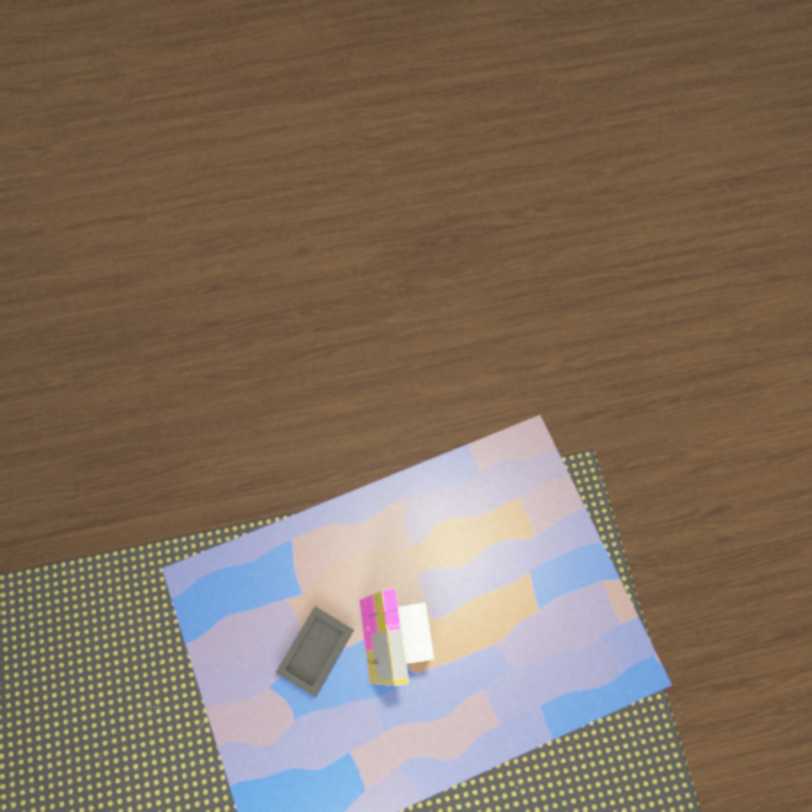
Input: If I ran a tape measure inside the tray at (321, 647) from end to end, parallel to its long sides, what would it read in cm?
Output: 6.1
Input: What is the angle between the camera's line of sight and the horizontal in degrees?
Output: 73
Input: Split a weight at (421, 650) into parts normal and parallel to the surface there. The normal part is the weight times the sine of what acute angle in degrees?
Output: 90
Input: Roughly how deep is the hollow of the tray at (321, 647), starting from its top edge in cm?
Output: 0.8
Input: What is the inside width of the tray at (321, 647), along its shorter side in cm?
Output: 3.3
